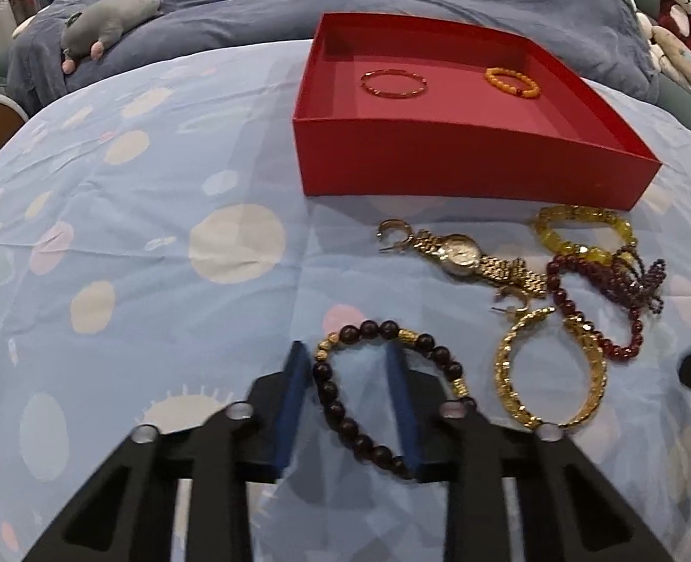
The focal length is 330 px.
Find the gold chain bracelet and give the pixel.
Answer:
[503,374]

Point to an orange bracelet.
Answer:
(529, 89)

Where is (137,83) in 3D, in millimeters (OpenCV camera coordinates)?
(-269, -250, 299)

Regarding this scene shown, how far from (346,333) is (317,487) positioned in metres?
0.062

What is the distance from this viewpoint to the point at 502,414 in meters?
0.113

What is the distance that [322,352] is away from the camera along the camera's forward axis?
0.420 feet

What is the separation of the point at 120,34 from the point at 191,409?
1142 mm

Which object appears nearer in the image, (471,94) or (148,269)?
(148,269)

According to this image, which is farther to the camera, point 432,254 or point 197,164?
point 197,164

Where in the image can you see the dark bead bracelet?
(336, 411)

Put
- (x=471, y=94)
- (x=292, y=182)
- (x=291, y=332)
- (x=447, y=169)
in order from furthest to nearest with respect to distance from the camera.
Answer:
(x=471, y=94)
(x=292, y=182)
(x=447, y=169)
(x=291, y=332)

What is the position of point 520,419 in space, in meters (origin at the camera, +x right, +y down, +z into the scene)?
(0.070, 0.056, 0.109)

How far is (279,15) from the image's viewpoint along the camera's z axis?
0.606 m

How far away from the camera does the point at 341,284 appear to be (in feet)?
0.479

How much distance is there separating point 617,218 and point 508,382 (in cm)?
15.2

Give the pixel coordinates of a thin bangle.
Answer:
(394, 95)

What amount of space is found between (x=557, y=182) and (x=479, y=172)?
2.14 inches

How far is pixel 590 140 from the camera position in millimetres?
206

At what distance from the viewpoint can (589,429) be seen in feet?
0.343

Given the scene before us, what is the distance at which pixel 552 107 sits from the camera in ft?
0.813

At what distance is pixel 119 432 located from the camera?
0.107m
